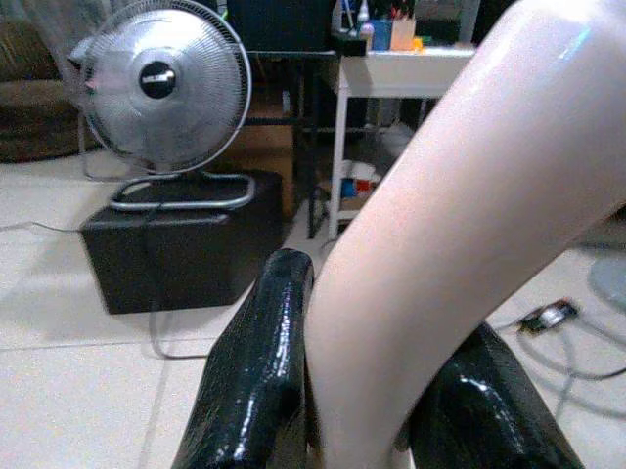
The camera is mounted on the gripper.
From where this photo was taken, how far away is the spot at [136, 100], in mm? 926 millimeters.
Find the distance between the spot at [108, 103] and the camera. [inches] 37 inches.
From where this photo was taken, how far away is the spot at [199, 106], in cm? 93 centimeters.
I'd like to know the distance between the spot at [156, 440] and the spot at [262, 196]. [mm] 640 millimeters.
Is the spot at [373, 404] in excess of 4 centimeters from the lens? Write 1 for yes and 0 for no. 1
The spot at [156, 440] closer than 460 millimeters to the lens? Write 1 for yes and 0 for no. 0
